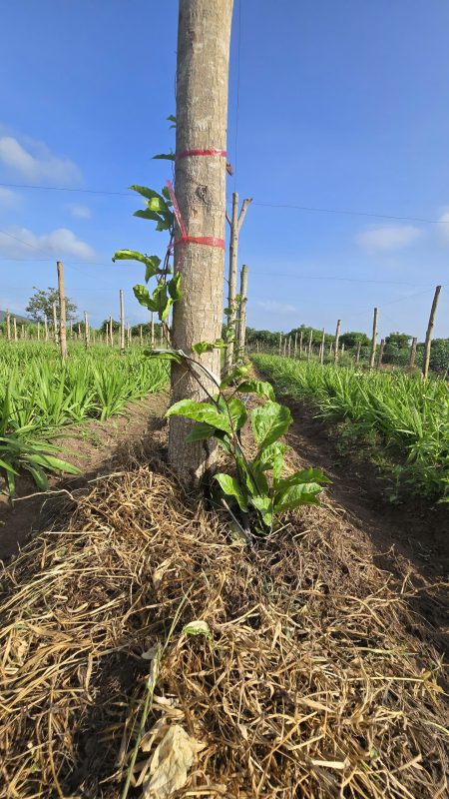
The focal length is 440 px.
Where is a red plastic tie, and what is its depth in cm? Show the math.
Position in the image: (184, 229)
Endpoints: (167, 181), (222, 249)
Size in pixels = sqrt((222 - 167)^2 + (249 - 181)^2) = 87 px
Actual size: about 24.7 cm
Distance = focal length * actual size / size in pixels = 440 * 24.7 / 87 = 124.9 cm
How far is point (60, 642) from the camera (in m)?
0.968
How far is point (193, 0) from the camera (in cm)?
119.6
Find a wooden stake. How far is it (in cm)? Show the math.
Position in the image: (232, 272)
Endpoints: (228, 370), (236, 194)
Size in pixels = sqrt((236 - 228)^2 + (370 - 194)^2) = 176 px
Actual size: about 169.9 cm
Distance = focal length * actual size / size in pixels = 440 * 169.9 / 176 = 424.8 cm
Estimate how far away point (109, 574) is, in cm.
106.7
